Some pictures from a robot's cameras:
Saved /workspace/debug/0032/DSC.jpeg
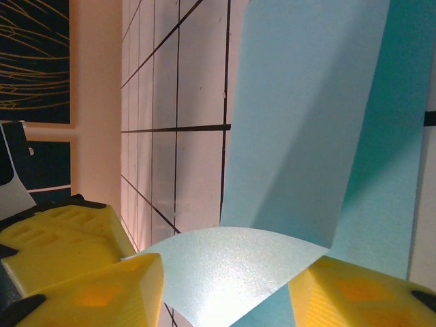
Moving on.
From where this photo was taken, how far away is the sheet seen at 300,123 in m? 0.12 meters
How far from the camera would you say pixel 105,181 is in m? 0.68 meters
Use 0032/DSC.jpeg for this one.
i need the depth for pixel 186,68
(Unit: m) 0.24 meters
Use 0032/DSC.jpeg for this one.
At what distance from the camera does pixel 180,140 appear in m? 0.26 meters
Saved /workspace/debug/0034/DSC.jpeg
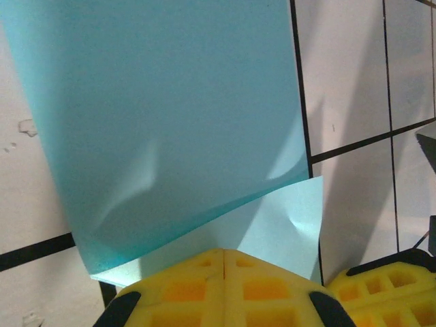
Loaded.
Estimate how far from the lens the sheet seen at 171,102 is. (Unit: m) 0.09 meters
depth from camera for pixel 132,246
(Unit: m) 0.08 meters
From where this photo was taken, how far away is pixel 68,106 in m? 0.07 meters
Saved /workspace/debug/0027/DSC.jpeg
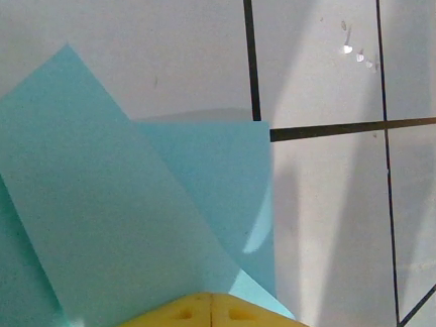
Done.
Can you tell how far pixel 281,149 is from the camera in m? 0.13 meters
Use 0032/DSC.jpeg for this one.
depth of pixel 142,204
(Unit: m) 0.42 meters
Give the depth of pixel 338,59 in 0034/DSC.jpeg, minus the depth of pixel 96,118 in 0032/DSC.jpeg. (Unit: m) -0.51 meters
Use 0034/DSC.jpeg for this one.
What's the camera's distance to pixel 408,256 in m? 0.13 meters
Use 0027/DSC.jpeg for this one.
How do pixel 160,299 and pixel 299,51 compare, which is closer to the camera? Pixel 160,299
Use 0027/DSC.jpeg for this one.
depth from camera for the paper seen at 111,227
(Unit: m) 0.08 meters
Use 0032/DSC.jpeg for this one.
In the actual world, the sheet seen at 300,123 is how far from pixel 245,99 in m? 0.05 meters
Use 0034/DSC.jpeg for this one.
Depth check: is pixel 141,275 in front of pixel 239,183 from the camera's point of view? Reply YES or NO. YES
